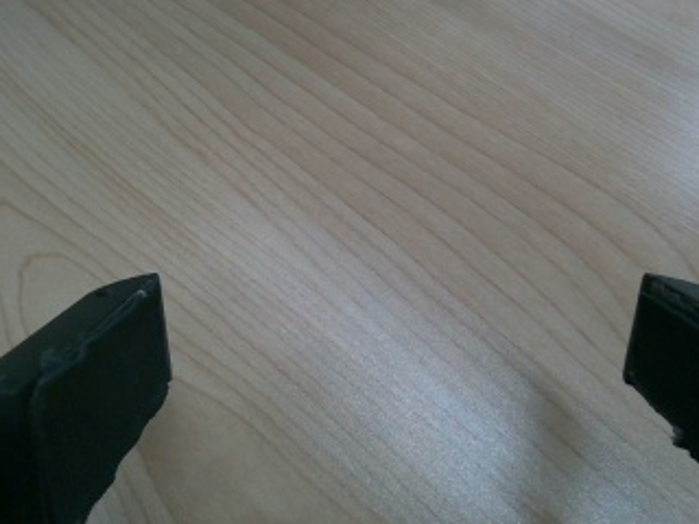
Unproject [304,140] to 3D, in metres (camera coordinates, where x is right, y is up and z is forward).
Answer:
(-0.015, 0.040, 0.158)

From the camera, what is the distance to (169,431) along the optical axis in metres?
0.112

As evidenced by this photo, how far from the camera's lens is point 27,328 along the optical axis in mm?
124

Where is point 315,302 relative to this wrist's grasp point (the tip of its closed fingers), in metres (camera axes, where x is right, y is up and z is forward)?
(-0.019, -0.004, 0.016)

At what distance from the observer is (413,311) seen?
12.7 centimetres

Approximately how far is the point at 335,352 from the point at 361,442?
0.023 meters

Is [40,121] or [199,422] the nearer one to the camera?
[199,422]

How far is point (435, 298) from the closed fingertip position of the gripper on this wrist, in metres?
0.022

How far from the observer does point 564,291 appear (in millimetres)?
129

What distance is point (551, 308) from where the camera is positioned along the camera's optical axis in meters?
0.127

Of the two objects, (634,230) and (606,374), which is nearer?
(606,374)

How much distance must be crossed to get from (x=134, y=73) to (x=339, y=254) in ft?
0.362

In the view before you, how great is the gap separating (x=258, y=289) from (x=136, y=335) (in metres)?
0.054

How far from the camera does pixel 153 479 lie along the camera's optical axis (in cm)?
10.6

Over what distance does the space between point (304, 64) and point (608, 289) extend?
0.129 m

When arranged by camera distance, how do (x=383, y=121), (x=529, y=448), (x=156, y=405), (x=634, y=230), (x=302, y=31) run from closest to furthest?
(x=156, y=405) → (x=529, y=448) → (x=634, y=230) → (x=383, y=121) → (x=302, y=31)

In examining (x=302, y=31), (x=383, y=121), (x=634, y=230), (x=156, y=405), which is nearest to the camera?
(x=156, y=405)

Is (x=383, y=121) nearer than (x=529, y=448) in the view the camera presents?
No

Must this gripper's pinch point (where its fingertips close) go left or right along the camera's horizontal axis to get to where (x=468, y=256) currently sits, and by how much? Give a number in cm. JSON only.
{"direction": "right", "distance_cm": 2.4}

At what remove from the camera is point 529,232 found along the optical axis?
0.139 meters

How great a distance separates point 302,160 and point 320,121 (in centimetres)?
1.9

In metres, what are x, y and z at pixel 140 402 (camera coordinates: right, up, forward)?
(-0.035, -0.024, 0.080)

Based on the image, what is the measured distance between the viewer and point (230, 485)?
0.106 meters

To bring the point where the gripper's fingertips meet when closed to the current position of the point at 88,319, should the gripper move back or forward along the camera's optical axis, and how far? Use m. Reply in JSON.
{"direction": "back", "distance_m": 0.042}

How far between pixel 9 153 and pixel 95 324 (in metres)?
0.123

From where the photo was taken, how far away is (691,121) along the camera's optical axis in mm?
162

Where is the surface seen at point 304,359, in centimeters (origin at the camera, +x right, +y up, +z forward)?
(-1.1, -2.5, 12.0)
